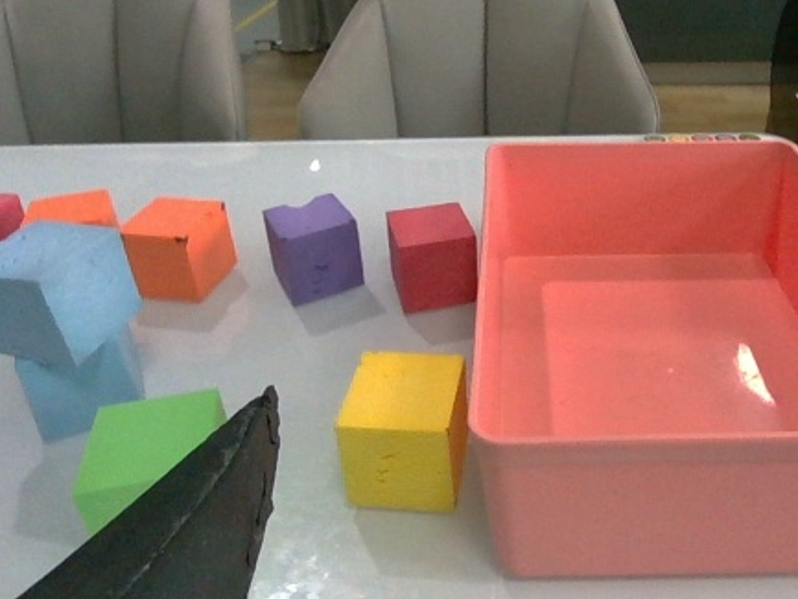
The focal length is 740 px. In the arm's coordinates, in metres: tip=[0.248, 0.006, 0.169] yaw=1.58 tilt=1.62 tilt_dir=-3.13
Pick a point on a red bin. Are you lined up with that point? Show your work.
Red bin: pixel (714, 500)
Where the gripper would land, going straight down: below the picture
Error right in the picture ≈ 0.085 m
Error up in the picture ≈ 0.158 m
Picture right, in the arm's axes = (cos(yaw), sin(yaw)) = (cos(1.58), sin(1.58)) = (-0.009, 1.000)
Picture up, in the arm's axes = (-sin(yaw), cos(yaw)) = (-1.000, -0.009)
Move = error right * picture right + error up * picture up = 0.085 * (-0.009, 1.000) + 0.158 * (-1.000, -0.009) = (-0.159, 0.084) m
Goal = tip + move = (0.248, 0.006) + (-0.159, 0.084) = (0.089, 0.090) m
Length of the move = sqrt((-0.159)^2 + 0.084^2) = 0.180 m
Lined up (within 0.02 m)? 0.180 >= 0.02, so no
